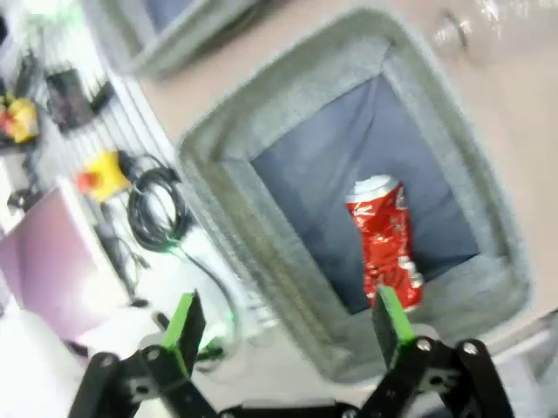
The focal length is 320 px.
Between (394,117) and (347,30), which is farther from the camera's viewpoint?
(394,117)

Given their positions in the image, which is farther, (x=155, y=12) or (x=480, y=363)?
(x=155, y=12)

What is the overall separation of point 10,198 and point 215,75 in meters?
0.683

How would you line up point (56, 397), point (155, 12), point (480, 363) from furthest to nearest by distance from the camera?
point (155, 12)
point (56, 397)
point (480, 363)

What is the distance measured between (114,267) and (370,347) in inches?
22.44

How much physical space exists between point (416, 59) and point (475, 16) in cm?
11.5

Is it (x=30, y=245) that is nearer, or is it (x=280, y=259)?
(x=280, y=259)

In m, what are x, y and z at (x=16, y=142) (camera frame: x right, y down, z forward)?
(-0.692, -0.195, 0.611)

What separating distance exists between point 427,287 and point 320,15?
0.296m

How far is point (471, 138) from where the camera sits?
192mm

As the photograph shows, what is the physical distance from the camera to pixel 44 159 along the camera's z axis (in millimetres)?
643

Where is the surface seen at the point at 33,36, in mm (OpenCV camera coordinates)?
(-590, -433, 501)

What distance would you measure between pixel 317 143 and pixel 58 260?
65.6cm

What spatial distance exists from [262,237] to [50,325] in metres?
0.691

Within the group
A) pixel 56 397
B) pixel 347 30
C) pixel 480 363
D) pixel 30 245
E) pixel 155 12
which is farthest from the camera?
pixel 30 245

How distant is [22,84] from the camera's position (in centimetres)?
57.9

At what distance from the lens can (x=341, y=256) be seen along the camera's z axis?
12.73 inches

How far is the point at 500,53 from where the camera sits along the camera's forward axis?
0.225 meters

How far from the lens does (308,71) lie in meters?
0.269

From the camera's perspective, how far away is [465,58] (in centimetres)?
23.9

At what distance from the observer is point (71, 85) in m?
0.478

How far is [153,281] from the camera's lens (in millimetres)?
548

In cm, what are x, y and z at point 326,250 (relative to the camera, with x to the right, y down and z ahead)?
(4.9, 3.5, 32.7)
